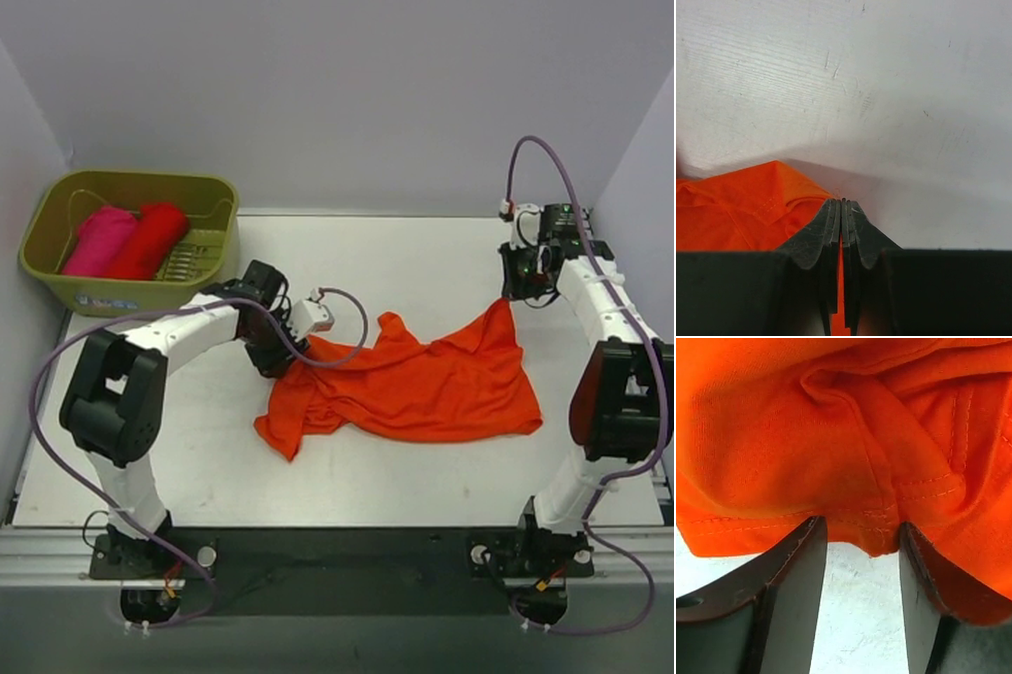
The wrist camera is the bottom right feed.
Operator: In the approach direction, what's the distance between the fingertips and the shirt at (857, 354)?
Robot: 0.9 inches
